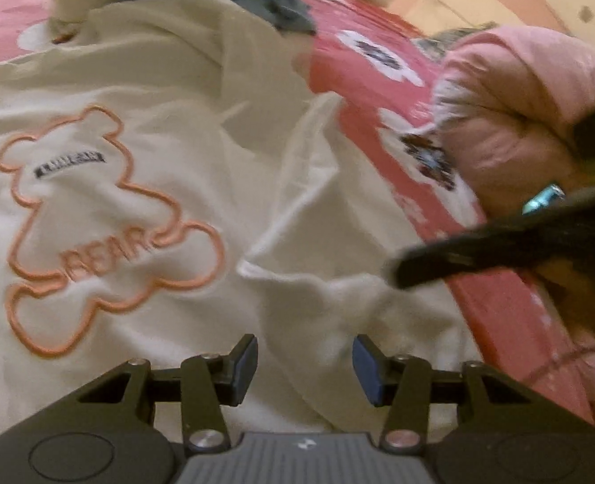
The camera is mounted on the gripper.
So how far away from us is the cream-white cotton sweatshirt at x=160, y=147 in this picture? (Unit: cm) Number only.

21.1

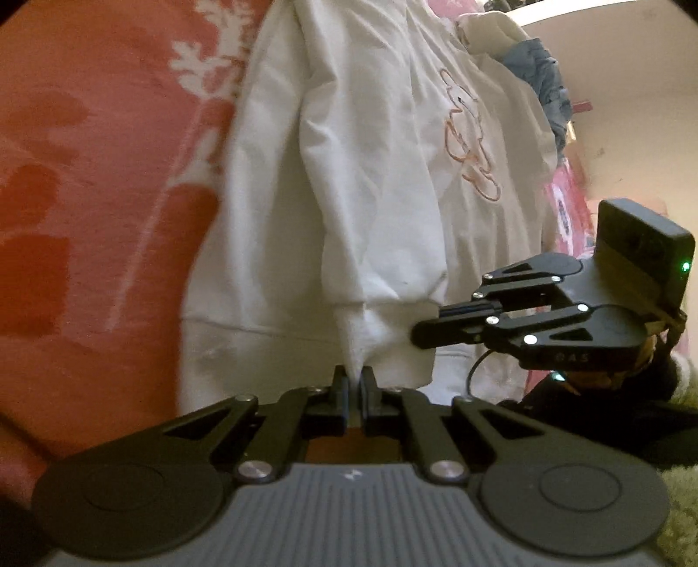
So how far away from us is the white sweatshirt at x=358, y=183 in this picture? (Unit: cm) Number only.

16.2

